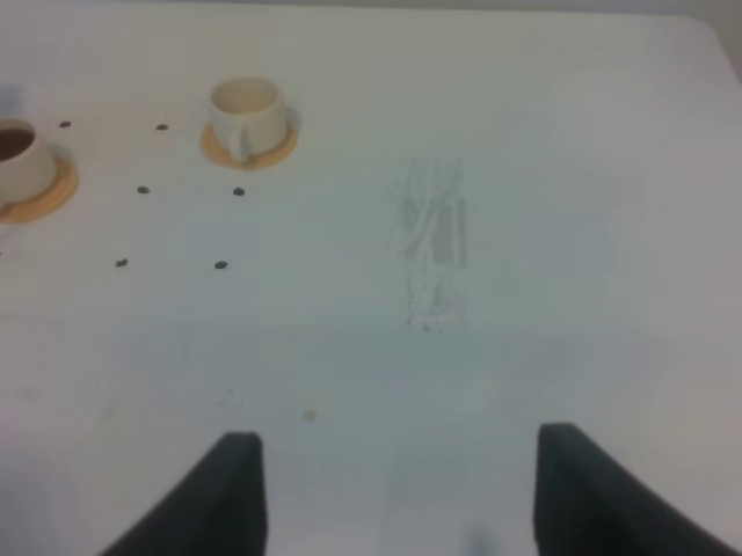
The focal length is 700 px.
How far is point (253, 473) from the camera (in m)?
0.108
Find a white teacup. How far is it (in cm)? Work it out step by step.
Position in the image: (248, 109)
Opposite edges: (232, 80), (264, 152)
Size in pixels = √((264 − 232)² + (152 − 80)²) = 79 px
Physical size ≈ 6.1 cm
Distance from the camera = focal length × physical size / size in pixels = 700 × 6.1 / 79 = 54.1 cm
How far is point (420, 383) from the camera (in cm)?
40.6
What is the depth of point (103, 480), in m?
0.369
